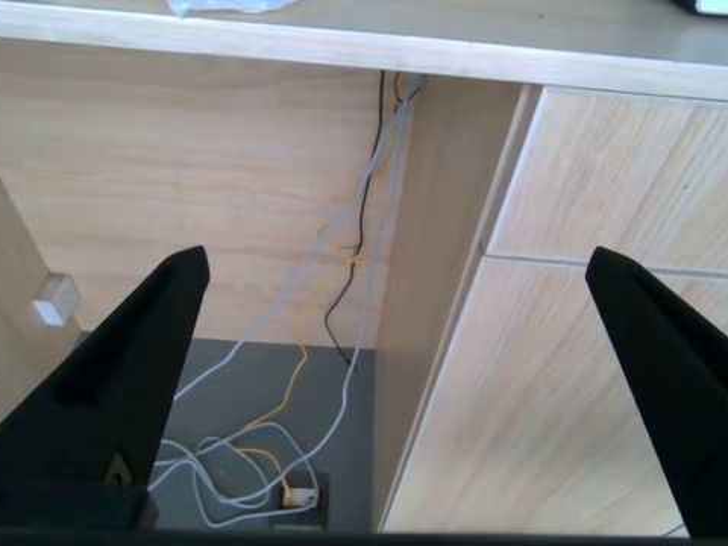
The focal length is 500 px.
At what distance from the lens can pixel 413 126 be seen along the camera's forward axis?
808 millimetres

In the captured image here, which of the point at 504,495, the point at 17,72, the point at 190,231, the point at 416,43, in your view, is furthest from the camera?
the point at 190,231

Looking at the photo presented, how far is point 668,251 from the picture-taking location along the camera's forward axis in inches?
12.66

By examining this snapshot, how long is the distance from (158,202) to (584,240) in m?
0.885

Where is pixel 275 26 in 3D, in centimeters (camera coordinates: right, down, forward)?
(-3.9, -11.0, 23.2)

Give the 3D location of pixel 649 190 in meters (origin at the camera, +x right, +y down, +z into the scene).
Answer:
(0.160, -0.046, 0.287)

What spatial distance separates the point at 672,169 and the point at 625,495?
513 millimetres

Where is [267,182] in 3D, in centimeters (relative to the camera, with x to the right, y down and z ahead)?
(-17.7, -16.7, 96.3)

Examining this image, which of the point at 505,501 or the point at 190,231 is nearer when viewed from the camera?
the point at 505,501

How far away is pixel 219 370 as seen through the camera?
49.38 inches

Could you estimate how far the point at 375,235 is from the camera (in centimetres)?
103.6

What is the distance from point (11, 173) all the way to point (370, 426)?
0.895 metres

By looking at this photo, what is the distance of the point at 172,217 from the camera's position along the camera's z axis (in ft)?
3.400

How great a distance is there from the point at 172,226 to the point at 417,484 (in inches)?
27.94

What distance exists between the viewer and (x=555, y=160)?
27.5 centimetres

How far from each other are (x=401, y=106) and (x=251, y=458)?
2.614 ft

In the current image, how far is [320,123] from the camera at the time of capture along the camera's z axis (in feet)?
2.853

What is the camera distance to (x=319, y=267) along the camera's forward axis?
111.4 centimetres

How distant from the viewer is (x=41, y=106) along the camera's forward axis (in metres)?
0.880

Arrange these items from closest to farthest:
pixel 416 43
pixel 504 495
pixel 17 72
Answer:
pixel 416 43
pixel 504 495
pixel 17 72

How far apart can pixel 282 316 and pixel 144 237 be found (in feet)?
1.171

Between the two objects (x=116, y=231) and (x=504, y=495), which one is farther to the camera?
(x=116, y=231)

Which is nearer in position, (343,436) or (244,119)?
(244,119)
